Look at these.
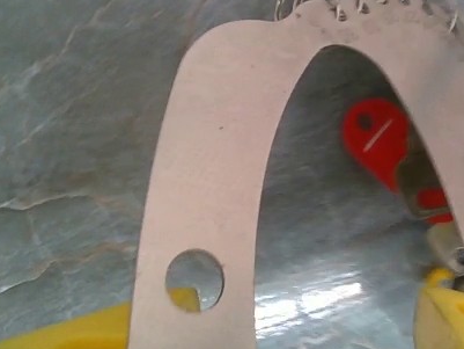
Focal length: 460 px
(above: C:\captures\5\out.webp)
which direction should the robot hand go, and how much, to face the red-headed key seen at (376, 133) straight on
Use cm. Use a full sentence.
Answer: To point right at the red-headed key seen at (376, 133), I need to shift 2 cm right and 1 cm up.
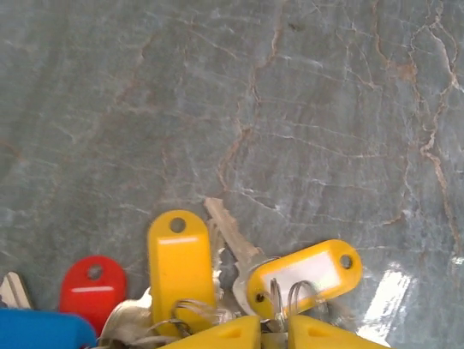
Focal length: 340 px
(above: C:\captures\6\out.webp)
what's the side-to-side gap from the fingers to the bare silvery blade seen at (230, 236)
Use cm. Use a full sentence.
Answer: The left/right displacement of the bare silvery blade seen at (230, 236) relative to the tool tip is 2 cm left.
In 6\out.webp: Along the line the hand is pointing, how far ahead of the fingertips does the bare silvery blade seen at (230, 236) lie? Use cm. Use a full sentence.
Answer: Counting only the direction the gripper points, the bare silvery blade seen at (230, 236) is ahead of the jaw tips by 5 cm.
